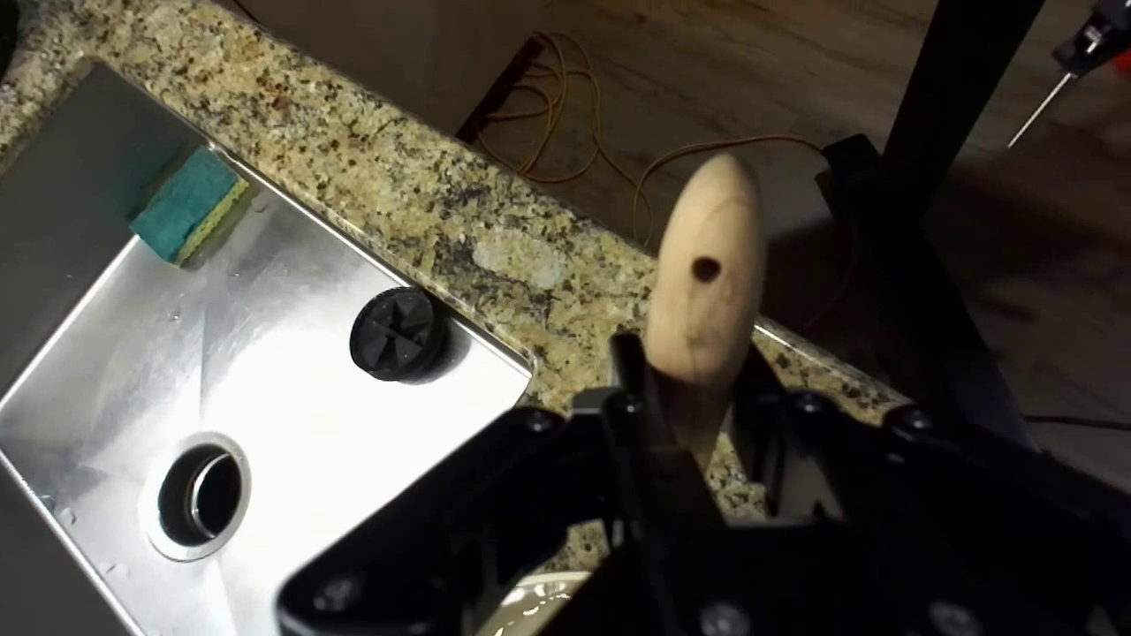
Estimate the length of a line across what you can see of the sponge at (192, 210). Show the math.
True span ≈ 7.7 cm
Endpoints: (163, 184), (217, 232)
Span in pixels = √((217 - 163)² + (232 - 184)²) = 72 px
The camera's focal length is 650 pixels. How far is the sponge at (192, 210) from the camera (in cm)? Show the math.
Depth = focal length × true span / span in pixels = 650 × 7.7 / 72 = 69.5 cm
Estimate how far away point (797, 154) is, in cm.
125.2
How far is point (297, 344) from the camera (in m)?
0.61
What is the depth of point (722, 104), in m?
1.32
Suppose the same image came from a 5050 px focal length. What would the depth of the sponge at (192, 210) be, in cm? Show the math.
Depth = focal length × true span / span in pixels = 5050 × 7.7 / 72 = 540.1 cm
